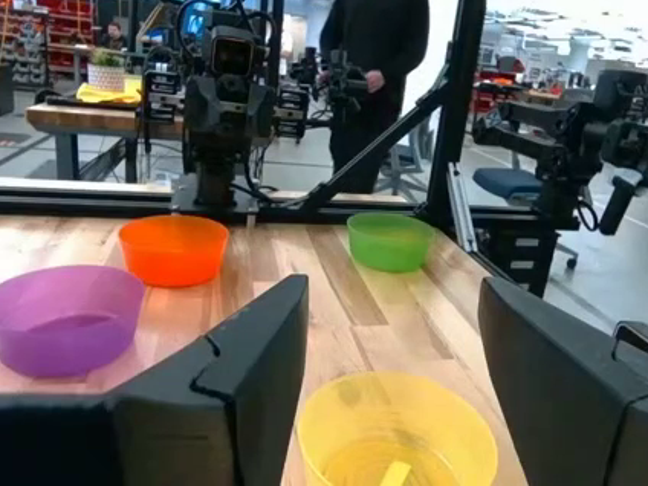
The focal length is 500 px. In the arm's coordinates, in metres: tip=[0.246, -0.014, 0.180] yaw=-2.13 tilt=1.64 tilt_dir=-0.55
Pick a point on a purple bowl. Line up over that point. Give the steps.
Purple bowl: pixel (60, 312)
Spot straight below the gripper: below the image
Gap right in the image: about -0.259 m
Gap up in the image: about 0.298 m
Image right, in the arm's axes = (cos(yaw), sin(yaw)) = (cos(-2.13), sin(-2.13)) = (-0.531, -0.848)
Image up, in the arm's axes = (-sin(yaw), cos(yaw)) = (0.848, -0.531)
Move = gap right * image right + gap up * image up = -0.259 * (-0.531, -0.848) + 0.298 * (0.848, -0.531) = (0.390, 0.061) m
New position = tip + move = (0.246, -0.014) + (0.390, 0.061) = (0.636, 0.047) m
Length of the move = sqrt(0.390^2 + 0.061^2) = 0.395 m
Lined up before the move (within 0.02 m)? 0.395 >= 0.02, so no
